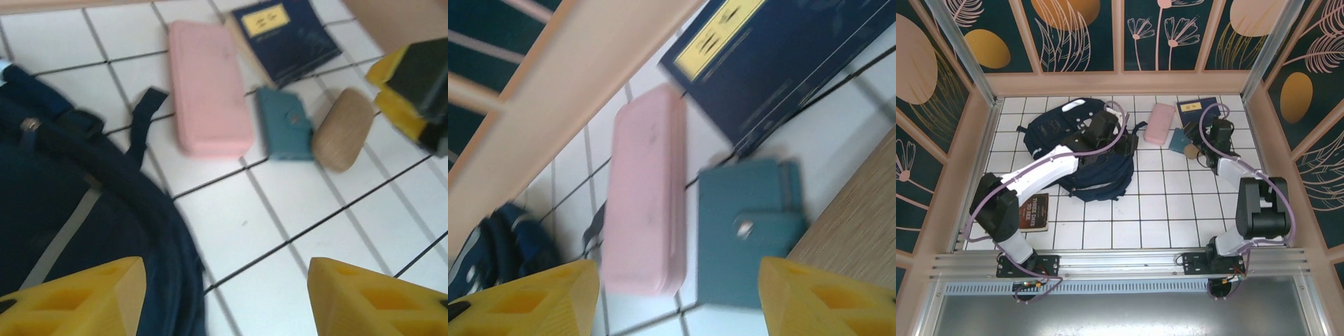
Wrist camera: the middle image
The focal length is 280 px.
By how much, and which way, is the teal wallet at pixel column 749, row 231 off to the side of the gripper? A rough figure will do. 5 cm to the right
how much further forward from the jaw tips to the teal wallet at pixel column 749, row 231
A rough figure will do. approx. 9 cm
